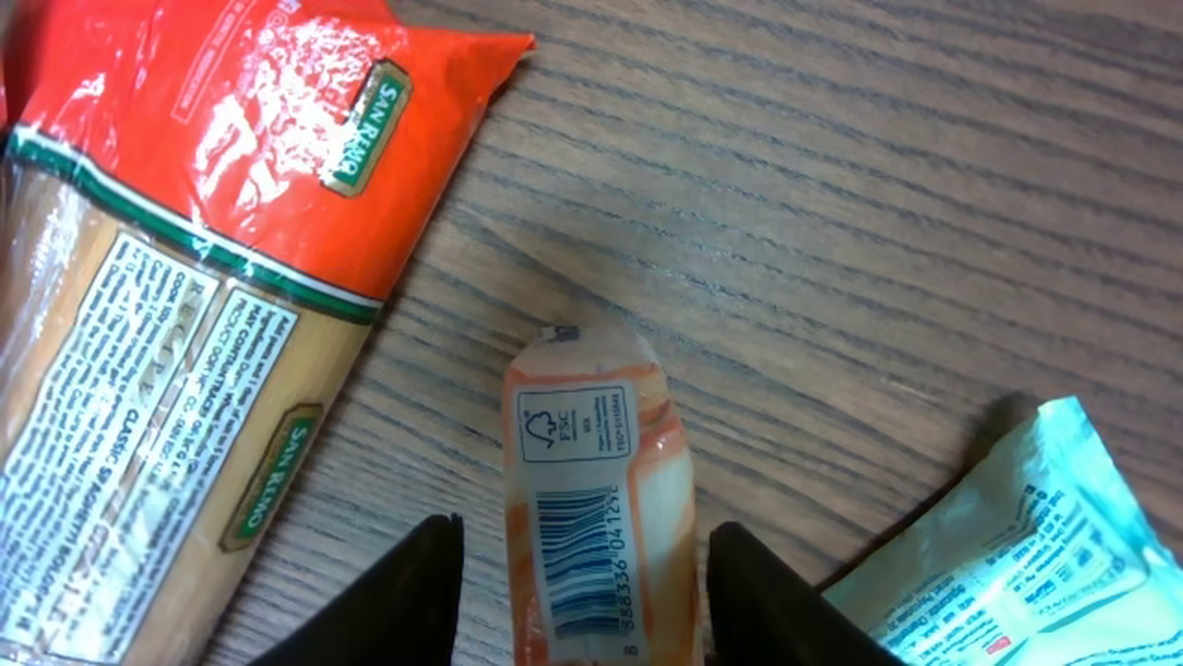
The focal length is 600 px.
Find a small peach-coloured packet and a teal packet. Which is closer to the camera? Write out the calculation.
Small peach-coloured packet: at (601, 426), depth ≈ 8.7 cm
Teal packet: at (1036, 537), depth ≈ 11.5 cm
Comparison: 8.7 < 11.5
Answer: small peach-coloured packet
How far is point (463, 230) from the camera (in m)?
0.138
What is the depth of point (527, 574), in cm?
9.0
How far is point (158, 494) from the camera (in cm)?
10.8
